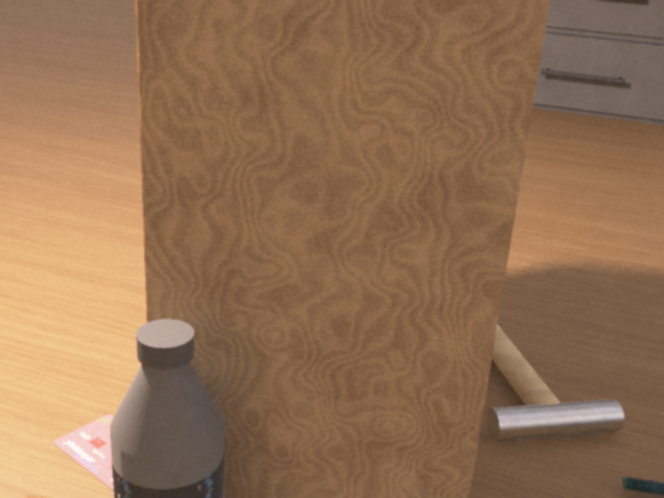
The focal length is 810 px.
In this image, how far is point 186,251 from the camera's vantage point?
0.445 metres

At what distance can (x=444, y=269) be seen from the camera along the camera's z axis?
42.8 cm

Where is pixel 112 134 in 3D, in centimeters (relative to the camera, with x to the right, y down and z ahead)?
(-37.9, -19.8, 139.9)

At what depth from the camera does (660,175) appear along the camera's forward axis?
4.482 ft

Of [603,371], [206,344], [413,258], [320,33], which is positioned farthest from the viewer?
[603,371]

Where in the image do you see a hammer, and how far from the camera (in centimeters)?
[543, 405], 67.7 centimeters

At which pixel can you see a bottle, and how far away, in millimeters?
(167, 422), 419 millimeters

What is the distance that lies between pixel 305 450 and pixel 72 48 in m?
1.831

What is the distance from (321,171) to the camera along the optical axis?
416 millimetres

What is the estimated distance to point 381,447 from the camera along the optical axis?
47.8 centimetres

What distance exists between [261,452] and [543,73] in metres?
1.373

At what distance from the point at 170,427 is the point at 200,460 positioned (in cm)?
2.6

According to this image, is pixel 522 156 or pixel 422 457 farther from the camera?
pixel 422 457

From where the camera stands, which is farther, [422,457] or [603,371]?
[603,371]

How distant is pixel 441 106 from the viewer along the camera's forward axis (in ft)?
1.295

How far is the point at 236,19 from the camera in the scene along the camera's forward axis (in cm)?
39.1

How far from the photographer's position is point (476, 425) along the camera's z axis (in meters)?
0.464

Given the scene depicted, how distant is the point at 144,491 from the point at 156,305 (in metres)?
0.101

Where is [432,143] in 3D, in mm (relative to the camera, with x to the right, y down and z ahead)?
(49, -52, 403)
